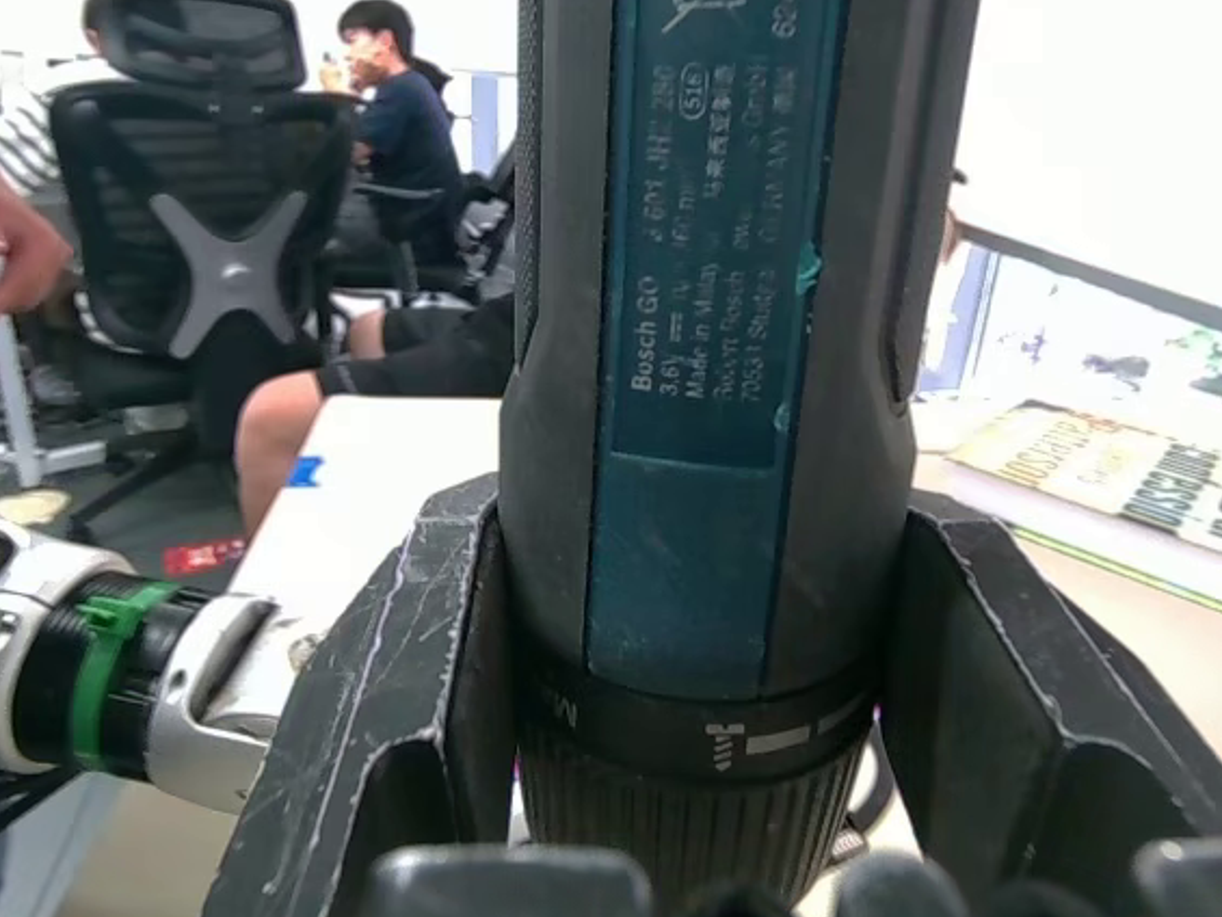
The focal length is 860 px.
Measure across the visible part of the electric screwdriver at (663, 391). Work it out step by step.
Real span: about 3.2 cm
Edges: (512, 385), (907, 401)
Span in pixels = sqrt((907 - 512)^2 + (401 - 385)^2) = 395 px
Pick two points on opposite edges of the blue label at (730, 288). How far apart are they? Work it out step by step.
Real span: about 1.5 cm
Edges: (610, 275), (810, 297)
Span in pixels = sqrt((810 - 610)^2 + (297 - 275)^2) = 201 px
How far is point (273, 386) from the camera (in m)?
1.224
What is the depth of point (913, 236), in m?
0.064
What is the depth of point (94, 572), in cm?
25.6
